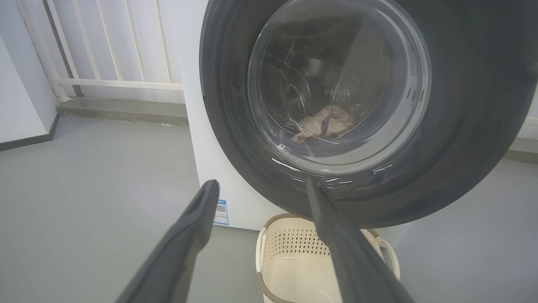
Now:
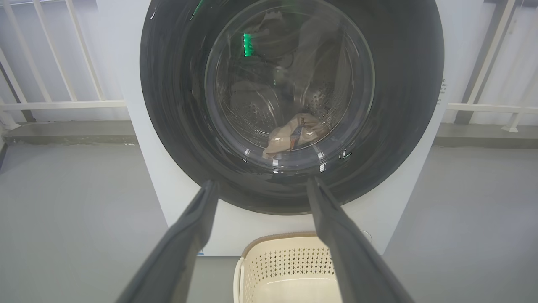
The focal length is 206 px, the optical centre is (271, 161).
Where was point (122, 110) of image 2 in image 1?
[161, 92]
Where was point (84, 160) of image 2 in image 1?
[126, 135]
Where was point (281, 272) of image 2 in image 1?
[297, 249]
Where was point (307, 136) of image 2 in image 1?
[335, 127]
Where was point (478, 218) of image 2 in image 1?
[498, 228]
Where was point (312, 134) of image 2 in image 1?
[340, 125]
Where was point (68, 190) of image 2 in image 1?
[112, 159]
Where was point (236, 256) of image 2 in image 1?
[257, 230]
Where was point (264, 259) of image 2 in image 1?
[282, 235]
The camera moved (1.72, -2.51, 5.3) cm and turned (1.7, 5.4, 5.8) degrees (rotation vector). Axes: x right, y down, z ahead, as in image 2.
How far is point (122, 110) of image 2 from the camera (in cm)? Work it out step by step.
Same point in image 1: (161, 92)
Lens distortion: small
With the camera's turn undone = (161, 92) rotated by (-1.7, -5.4, -5.8) degrees = (129, 108)
Parallax in x = 129 − 122 = 7 px, too small to triangulate
Depth by eye ≈ 124.7 cm
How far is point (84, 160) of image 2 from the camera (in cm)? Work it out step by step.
Same point in image 1: (126, 135)
Lens distortion: too large to triangulate
Depth by eye ≈ 108.0 cm
